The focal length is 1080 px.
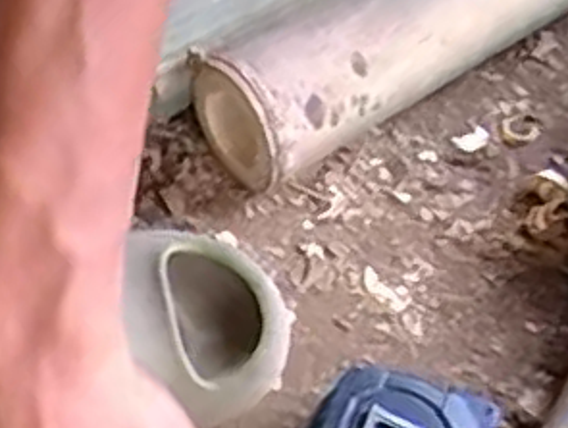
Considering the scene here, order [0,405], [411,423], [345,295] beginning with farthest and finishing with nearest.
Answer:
[345,295], [411,423], [0,405]

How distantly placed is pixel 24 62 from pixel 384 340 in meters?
0.323

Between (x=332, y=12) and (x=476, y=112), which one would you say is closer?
(x=332, y=12)

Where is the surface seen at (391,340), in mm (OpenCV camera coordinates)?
(56, 66, 567)

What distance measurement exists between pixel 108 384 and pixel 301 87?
29.9 centimetres

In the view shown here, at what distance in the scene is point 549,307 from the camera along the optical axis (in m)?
0.592

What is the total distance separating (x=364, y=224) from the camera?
0.613 metres

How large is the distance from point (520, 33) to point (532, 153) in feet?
0.273

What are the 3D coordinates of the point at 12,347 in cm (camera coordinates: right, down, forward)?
(-7.6, 3.7, 29.7)

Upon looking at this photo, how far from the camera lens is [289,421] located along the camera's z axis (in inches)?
21.07

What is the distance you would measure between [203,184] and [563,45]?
0.273 meters

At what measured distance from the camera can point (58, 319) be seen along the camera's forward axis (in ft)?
0.986

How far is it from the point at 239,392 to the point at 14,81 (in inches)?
9.98

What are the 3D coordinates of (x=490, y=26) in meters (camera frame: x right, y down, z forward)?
(0.122, -0.111, 0.650)

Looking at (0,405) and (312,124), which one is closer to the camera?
(0,405)

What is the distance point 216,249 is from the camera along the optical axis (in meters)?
0.542

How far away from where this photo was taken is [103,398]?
31.0cm

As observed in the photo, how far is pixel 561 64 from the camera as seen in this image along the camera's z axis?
721mm

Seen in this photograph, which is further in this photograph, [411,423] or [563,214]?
[563,214]

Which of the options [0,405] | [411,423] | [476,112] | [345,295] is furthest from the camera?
[476,112]

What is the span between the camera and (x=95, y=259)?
30.6 cm

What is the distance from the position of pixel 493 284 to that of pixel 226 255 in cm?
15.8

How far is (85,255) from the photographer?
30.4cm
